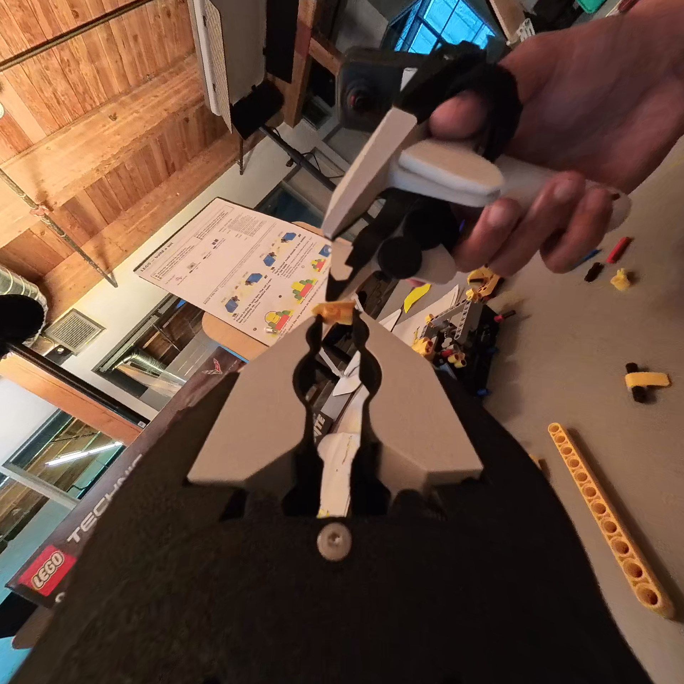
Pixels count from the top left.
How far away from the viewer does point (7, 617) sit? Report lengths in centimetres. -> 117.0 centimetres, roughly.
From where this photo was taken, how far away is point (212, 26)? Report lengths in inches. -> It's 21.7 inches away.
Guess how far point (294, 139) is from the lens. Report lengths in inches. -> Approximately 192.2 inches.
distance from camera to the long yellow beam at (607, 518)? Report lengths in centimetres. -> It's roughly 12.6 centimetres from the lens.
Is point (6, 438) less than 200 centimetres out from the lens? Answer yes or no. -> No
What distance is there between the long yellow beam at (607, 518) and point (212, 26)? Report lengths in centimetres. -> roughly 88.4 centimetres
